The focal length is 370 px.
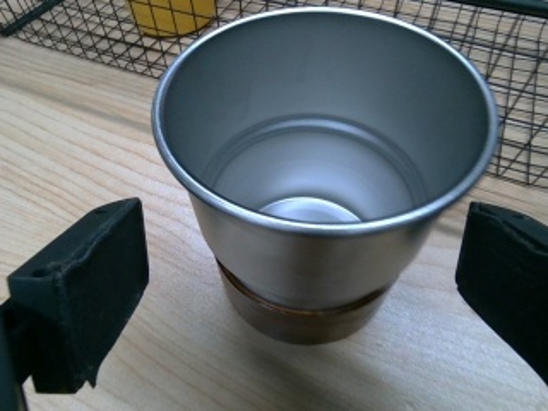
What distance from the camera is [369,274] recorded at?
3.35 inches

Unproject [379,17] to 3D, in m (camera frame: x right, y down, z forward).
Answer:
(0.029, -0.052, 0.104)

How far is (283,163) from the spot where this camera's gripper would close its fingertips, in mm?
37

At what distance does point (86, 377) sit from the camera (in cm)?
6.5

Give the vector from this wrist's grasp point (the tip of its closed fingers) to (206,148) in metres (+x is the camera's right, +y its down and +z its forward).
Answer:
(-0.028, -0.024, 0.002)

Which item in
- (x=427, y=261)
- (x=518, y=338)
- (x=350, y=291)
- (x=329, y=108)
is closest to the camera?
(x=518, y=338)

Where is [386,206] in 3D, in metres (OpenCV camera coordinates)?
(0.040, 0.000, 0.133)

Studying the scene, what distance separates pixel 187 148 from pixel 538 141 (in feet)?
0.601

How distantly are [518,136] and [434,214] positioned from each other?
163 mm

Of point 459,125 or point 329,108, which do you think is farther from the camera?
point 329,108

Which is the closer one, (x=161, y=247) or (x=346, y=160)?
(x=346, y=160)

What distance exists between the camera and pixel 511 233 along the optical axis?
0.239ft

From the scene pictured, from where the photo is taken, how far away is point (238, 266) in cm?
9.1

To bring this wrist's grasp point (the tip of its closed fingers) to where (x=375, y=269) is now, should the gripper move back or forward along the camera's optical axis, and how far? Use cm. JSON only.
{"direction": "back", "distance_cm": 2.9}

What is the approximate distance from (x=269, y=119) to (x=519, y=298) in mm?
89

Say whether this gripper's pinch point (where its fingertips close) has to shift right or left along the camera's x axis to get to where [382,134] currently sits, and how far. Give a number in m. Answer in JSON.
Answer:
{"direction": "right", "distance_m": 0.028}

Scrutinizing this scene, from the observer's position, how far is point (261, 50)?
0.112 meters

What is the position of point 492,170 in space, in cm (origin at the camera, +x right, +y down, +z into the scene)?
(10.5, -1.7, 18.0)

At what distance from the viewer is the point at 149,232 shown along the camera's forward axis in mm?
166

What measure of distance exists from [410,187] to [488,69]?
15.7 centimetres

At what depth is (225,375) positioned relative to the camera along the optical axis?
13.1 cm

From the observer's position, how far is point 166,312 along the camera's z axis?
0.145 m

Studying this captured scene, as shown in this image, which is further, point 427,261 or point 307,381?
point 427,261

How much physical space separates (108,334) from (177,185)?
115 mm

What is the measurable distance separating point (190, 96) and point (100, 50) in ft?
0.626

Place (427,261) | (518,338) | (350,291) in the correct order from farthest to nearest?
(427,261), (350,291), (518,338)

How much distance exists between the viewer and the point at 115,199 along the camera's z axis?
177 mm
